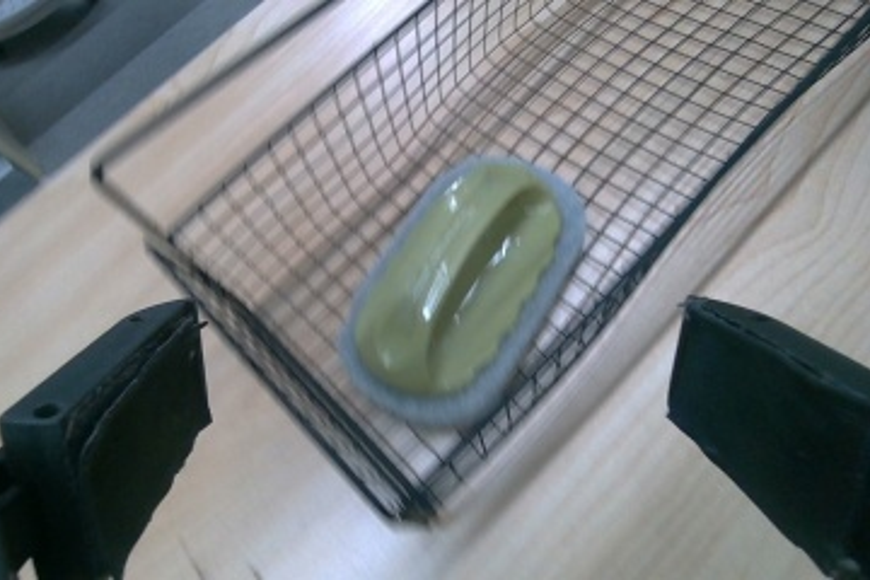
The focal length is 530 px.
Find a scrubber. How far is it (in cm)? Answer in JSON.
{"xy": [462, 283], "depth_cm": 21.5}
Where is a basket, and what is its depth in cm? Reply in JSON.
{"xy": [629, 90], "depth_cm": 28.2}
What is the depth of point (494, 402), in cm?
23.1
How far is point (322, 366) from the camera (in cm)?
25.7
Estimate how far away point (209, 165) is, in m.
0.338
